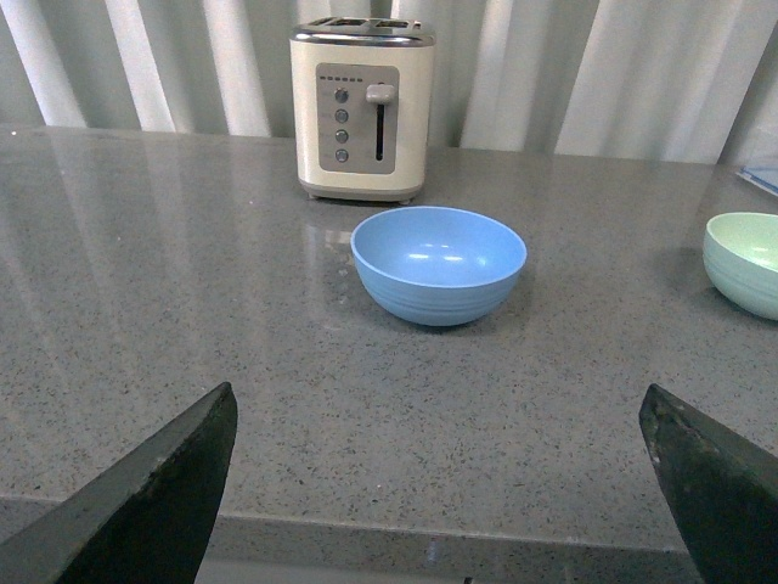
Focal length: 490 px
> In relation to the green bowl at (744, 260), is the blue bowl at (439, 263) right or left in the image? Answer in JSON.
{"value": "left"}
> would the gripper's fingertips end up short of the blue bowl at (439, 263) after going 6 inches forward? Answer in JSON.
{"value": true}
